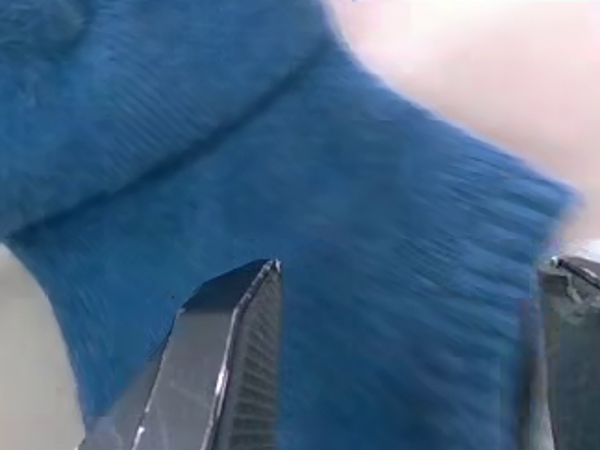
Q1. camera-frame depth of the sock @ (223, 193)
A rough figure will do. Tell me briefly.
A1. Estimated at 0.13m.

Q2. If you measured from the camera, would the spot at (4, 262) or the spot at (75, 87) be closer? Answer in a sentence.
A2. The spot at (75, 87) is closer.

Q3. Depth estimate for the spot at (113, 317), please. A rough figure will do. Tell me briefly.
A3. Depth: 0.13m.

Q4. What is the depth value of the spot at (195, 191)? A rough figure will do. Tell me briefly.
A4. About 0.13m from the camera.

